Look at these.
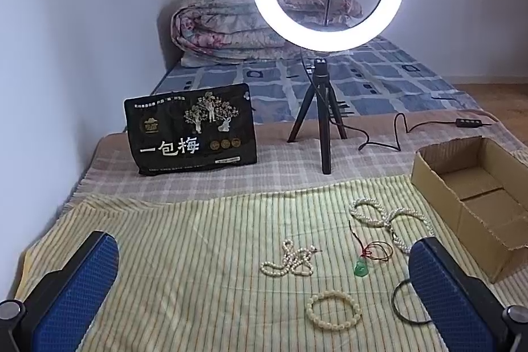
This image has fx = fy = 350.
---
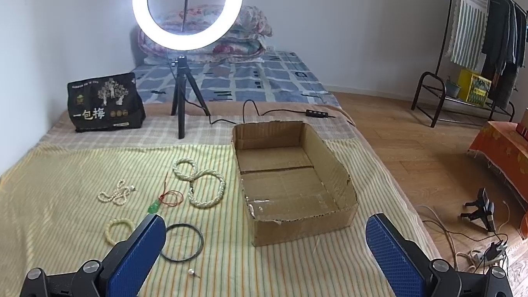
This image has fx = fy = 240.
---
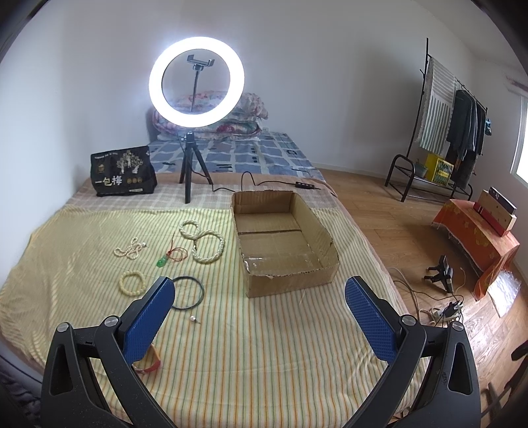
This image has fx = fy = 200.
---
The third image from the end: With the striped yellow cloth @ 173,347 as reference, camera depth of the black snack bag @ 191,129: farther.
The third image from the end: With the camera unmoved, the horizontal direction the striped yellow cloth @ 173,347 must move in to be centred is right.
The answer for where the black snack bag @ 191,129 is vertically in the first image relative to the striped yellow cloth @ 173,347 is up.
